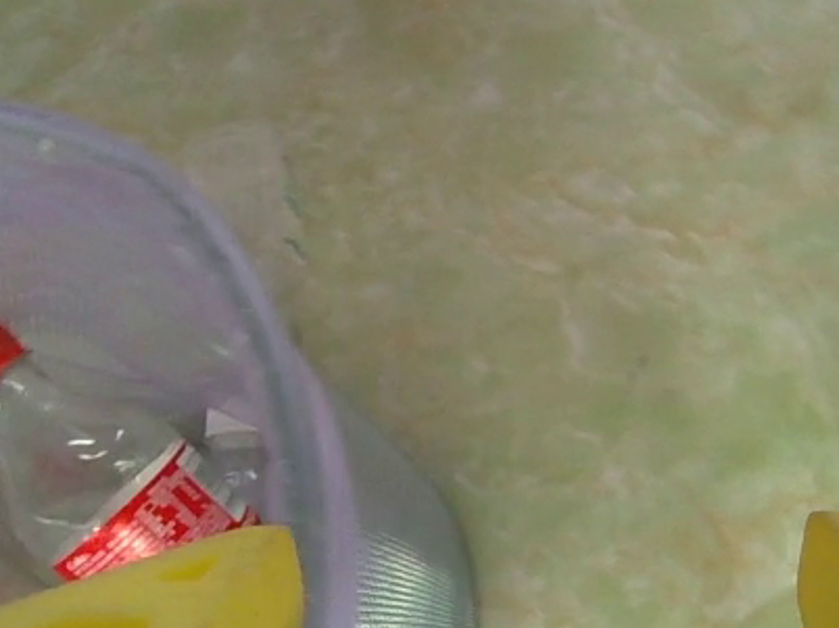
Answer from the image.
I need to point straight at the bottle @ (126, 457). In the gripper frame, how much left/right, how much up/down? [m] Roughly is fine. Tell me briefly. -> Go 0.15 m to the left and 0.12 m down.
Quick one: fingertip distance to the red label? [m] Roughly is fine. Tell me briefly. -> 0.24 m from the fingertips.
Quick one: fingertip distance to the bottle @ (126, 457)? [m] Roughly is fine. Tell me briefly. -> 0.25 m from the fingertips.
